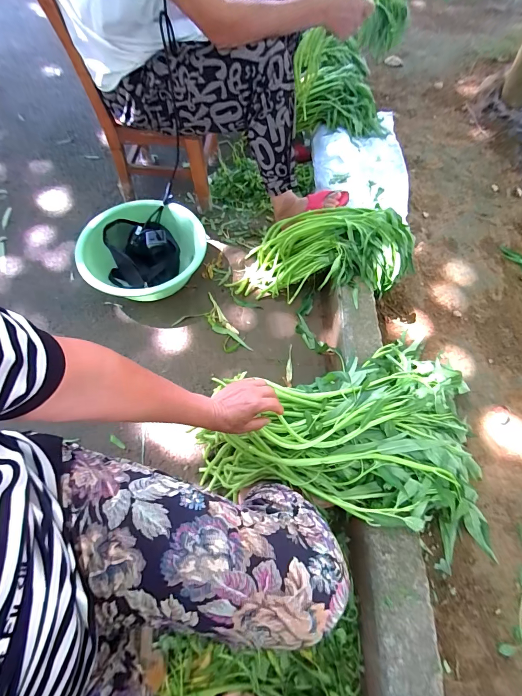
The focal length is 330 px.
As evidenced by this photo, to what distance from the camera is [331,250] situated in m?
0.892

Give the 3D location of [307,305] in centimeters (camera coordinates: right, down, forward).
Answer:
(13.6, -12.4, 95.3)

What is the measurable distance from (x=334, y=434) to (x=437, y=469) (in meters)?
0.187

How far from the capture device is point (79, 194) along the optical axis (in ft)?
3.732

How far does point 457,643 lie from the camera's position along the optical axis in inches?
23.55

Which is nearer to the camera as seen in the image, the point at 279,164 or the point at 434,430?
the point at 434,430

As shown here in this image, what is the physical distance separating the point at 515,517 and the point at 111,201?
56.25 inches

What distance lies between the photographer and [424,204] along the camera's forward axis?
1121 mm

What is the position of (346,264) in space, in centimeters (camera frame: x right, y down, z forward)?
(22.2, -21.8, 85.0)

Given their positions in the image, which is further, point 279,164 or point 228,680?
point 279,164

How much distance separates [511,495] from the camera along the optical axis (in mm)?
711

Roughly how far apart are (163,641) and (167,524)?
475 millimetres

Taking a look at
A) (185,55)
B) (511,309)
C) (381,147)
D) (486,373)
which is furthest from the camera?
(381,147)

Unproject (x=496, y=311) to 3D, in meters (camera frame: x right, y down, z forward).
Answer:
(0.669, -0.105, 0.929)

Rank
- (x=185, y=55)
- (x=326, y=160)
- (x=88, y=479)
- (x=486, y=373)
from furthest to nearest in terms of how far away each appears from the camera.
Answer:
(x=326, y=160) > (x=486, y=373) > (x=185, y=55) > (x=88, y=479)

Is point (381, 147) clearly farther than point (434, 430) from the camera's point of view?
Yes

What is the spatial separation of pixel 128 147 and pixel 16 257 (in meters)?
0.507

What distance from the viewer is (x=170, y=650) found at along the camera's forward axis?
1.964ft

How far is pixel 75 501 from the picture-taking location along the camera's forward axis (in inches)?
12.88

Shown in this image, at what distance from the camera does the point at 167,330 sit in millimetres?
909

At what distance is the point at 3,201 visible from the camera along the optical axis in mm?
1135

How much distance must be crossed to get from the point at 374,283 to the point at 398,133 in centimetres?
83.4

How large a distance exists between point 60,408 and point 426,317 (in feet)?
2.985
